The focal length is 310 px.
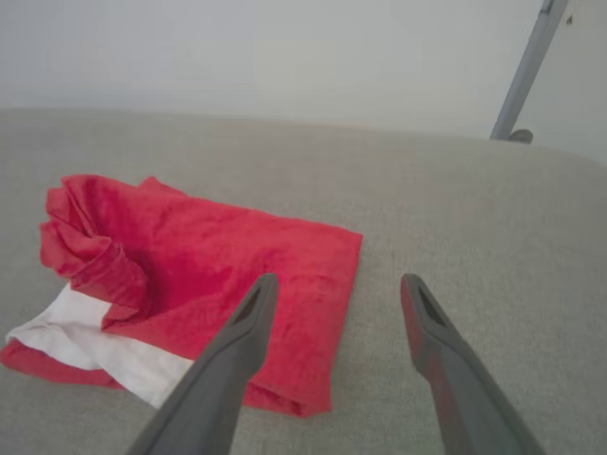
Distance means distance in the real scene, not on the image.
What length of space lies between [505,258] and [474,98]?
374 millimetres

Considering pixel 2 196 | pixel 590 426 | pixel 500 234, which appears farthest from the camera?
pixel 2 196

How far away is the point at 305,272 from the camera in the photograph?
0.205 metres

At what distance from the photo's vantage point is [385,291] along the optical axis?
231 millimetres

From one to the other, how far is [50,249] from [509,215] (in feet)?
1.156

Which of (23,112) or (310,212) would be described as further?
(23,112)

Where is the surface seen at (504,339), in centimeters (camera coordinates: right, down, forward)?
(13.8, 7.7, 20.1)

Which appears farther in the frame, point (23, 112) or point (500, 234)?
point (23, 112)

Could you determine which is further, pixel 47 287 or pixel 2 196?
pixel 2 196

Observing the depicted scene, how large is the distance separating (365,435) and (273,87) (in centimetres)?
54.0

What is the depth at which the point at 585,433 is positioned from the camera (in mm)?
164

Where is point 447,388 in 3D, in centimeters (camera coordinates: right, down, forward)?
(3.2, 3.6, 6.6)

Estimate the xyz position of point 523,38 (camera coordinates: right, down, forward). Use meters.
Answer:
(0.319, -0.276, 0.414)

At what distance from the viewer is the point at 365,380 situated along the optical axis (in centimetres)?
19.7

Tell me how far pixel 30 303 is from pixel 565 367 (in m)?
0.394

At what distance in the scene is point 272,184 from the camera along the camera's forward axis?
12.45 inches

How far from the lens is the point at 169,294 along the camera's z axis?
214 mm

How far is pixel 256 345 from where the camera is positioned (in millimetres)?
85

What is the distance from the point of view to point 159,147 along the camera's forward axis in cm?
37.8

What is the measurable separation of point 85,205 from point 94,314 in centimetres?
7.8

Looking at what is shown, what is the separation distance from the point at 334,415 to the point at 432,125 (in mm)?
521

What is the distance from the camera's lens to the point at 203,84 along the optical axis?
574 mm

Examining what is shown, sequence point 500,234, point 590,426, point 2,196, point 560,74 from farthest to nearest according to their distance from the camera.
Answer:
1. point 560,74
2. point 2,196
3. point 500,234
4. point 590,426
